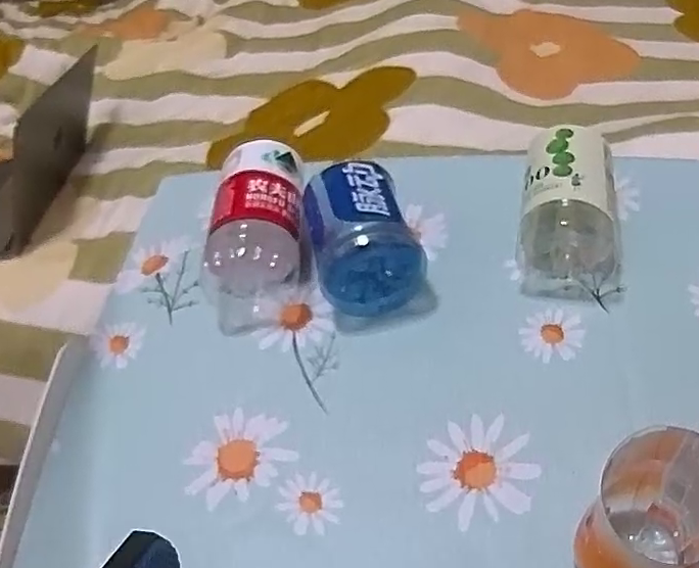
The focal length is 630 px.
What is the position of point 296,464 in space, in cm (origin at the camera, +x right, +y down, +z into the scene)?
(-3.0, 9.7, 33.4)

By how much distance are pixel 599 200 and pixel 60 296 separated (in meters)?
0.65

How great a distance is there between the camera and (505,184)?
0.46 m

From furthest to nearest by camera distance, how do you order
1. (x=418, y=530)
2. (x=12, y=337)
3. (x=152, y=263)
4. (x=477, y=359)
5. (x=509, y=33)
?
(x=509, y=33), (x=12, y=337), (x=152, y=263), (x=477, y=359), (x=418, y=530)

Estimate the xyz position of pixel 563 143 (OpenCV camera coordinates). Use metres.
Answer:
(0.138, -0.096, 0.392)

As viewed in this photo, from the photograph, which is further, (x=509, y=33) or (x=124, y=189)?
(x=509, y=33)

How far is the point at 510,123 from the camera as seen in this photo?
0.79 m

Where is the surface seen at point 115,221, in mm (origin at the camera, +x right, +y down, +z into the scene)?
(-318, -90, 813)

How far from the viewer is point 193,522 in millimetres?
318

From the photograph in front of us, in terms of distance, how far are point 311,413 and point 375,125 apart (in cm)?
53.9

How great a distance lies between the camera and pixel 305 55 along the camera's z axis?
1.04 m

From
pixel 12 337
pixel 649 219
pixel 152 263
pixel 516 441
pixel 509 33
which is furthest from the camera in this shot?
pixel 509 33

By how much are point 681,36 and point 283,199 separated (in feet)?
2.92

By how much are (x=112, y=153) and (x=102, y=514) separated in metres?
0.74

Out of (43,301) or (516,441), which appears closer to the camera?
(516,441)

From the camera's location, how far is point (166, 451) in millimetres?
352

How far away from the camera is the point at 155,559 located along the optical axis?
0.321 ft

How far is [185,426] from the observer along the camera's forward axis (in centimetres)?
36.1

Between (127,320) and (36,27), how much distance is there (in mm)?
1248

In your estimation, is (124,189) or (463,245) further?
(124,189)

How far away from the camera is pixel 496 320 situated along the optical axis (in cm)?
37.8

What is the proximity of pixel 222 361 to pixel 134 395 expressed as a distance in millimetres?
62

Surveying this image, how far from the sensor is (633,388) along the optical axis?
1.084ft
